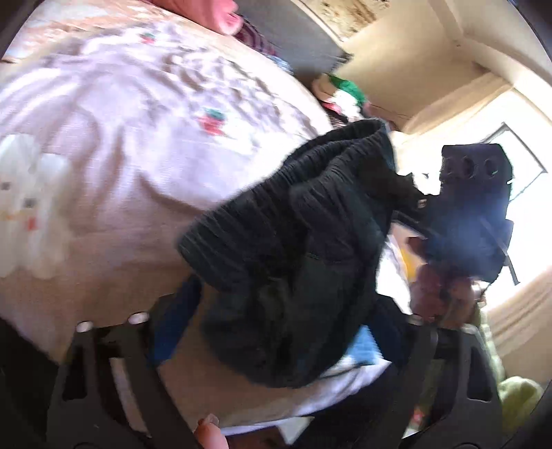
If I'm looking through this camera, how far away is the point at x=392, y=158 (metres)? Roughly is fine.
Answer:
0.11 metres
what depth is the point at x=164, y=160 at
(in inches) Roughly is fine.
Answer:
7 inches
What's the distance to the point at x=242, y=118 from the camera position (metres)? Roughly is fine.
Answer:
0.34 metres
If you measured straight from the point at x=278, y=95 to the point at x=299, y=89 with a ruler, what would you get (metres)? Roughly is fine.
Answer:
0.78 metres
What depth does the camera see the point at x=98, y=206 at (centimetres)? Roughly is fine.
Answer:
12 centimetres
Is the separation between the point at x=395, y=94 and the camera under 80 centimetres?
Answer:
nope
